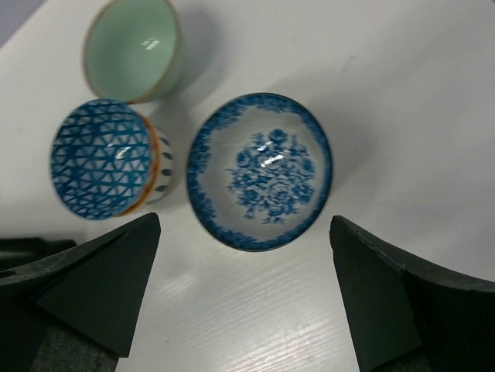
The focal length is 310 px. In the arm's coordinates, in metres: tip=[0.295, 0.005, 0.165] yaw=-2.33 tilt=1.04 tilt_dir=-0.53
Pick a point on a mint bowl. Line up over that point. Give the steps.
Mint bowl: at (133, 48)
Spot straight below the gripper: (290, 221)
Error right in the image ≈ -0.185 m
Error up in the image ≈ 0.192 m
Image right, in the arm's axes = (cos(yaw), sin(yaw)) = (cos(-2.33), sin(-2.33)) = (-0.688, -0.725)
Image up, in the arm's axes = (-sin(yaw), cos(yaw)) = (0.725, -0.688)
Move = error right · image right + error up · image up = -0.185 · (-0.688, -0.725) + 0.192 · (0.725, -0.688) = (0.266, 0.002) m
Goal = tip + move = (0.295, 0.005) + (0.266, 0.002) = (0.561, 0.007) m
Length of the move = √(0.266² + 0.002²) = 0.266 m
Lined up to begin with (within 0.02 m)? 0.266 ≥ 0.02, so no
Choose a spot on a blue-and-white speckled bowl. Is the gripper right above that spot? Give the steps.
Blue-and-white speckled bowl: at (261, 170)
Spot straight below the gripper: (290, 221)
Error right in the image ≈ -0.033 m
Error up in the image ≈ 0.045 m
Image right, in the arm's axes = (cos(yaw), sin(yaw)) = (cos(-2.33), sin(-2.33)) = (-0.688, -0.725)
Image up, in the arm's axes = (-sin(yaw), cos(yaw)) = (0.725, -0.688)
Move = error right · image right + error up · image up = -0.033 · (-0.688, -0.725) + 0.045 · (0.725, -0.688) = (0.055, -0.007) m
Goal = tip + move = (0.295, 0.005) + (0.055, -0.007) = (0.350, -0.002) m
Length of the move = √(0.055² + (-0.007)²) = 0.055 m
Lined up (within 0.02 m)? 0.055 ≥ 0.02, so no
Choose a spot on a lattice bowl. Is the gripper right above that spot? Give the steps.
Lattice bowl: at (100, 157)
Spot straight below the gripper: (290, 221)
Error right in the image ≈ -0.220 m
Error up in the image ≈ 0.069 m
Image right, in the arm's axes = (cos(yaw), sin(yaw)) = (cos(-2.33), sin(-2.33)) = (-0.688, -0.725)
Image up, in the arm's axes = (-sin(yaw), cos(yaw)) = (0.725, -0.688)
Move = error right · image right + error up · image up = -0.220 · (-0.688, -0.725) + 0.069 · (0.725, -0.688) = (0.201, 0.112) m
Goal = tip + move = (0.295, 0.005) + (0.201, 0.112) = (0.496, 0.117) m
Length of the move = √(0.201² + 0.112²) = 0.230 m
Lined up (within 0.02 m)? 0.230 ≥ 0.02, so no
